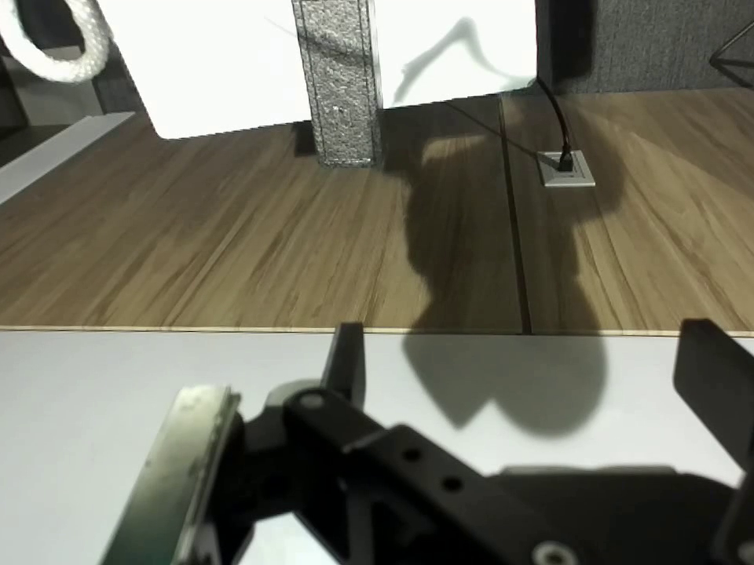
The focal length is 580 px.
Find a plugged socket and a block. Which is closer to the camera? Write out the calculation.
Plugged socket: at (568, 176), depth ≈ 98.7 cm
Block: at (342, 87), depth ≈ 39.5 cm
Comparison: 39.5 < 98.7
Closer to the camera: block
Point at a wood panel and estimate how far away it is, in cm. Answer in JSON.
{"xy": [232, 235], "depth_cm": 89.0}
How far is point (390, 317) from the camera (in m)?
0.692
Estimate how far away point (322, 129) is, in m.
0.413
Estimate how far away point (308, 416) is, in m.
0.107
